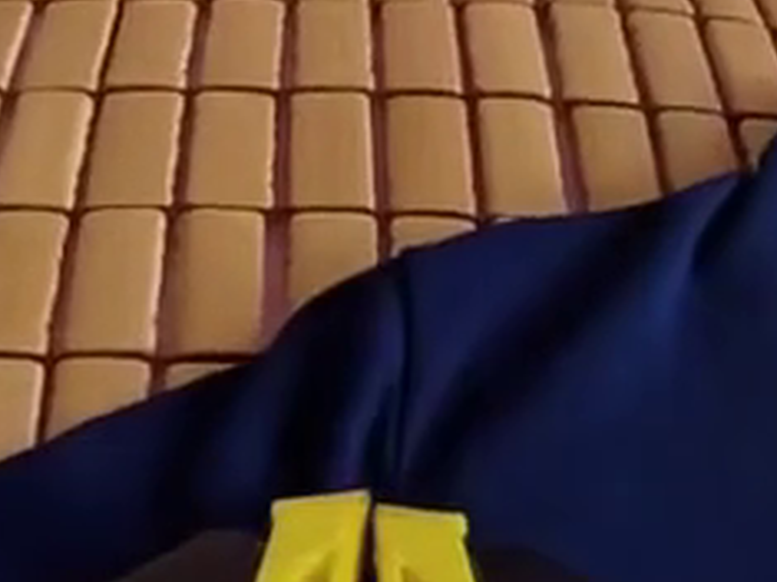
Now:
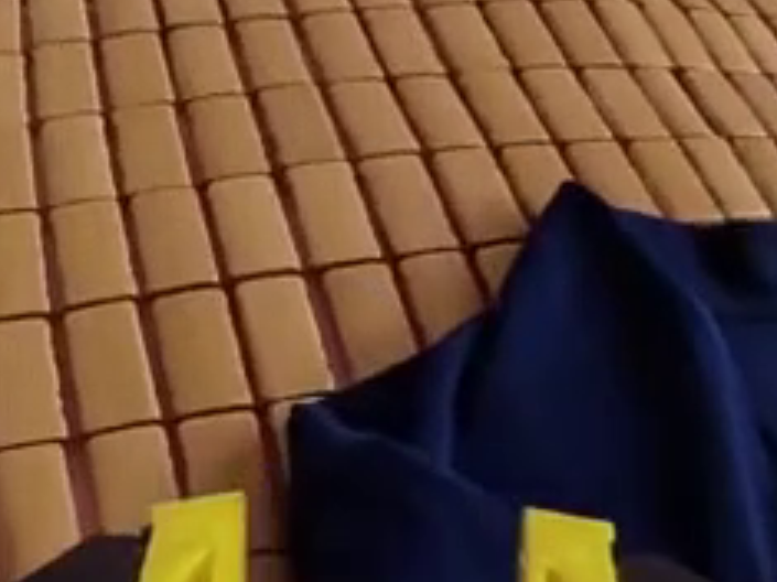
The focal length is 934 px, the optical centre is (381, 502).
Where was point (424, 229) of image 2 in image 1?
[688, 88]
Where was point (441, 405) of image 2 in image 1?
[673, 261]
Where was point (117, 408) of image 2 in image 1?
[329, 191]
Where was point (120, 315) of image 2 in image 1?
[351, 105]
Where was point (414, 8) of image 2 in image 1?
out of view
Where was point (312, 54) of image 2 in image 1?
out of view
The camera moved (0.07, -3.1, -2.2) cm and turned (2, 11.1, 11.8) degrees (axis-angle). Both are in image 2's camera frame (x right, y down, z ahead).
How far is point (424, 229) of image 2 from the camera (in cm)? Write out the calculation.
Same point in image 1: (688, 88)
Lens distortion: too large to triangulate
Estimated depth ~ 25.2 cm
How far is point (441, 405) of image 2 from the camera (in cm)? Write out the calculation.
Same point in image 1: (673, 261)
Lens distortion: too large to triangulate
Estimated depth ~ 21.8 cm
